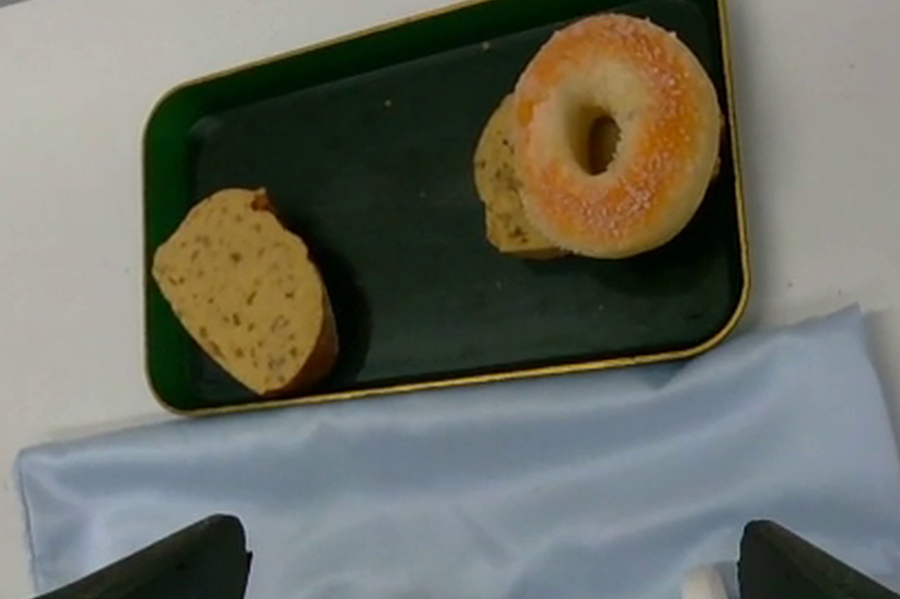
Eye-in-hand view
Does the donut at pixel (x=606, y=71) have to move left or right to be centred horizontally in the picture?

left

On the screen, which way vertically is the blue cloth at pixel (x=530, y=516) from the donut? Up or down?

down

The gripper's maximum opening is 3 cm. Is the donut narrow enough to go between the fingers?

no

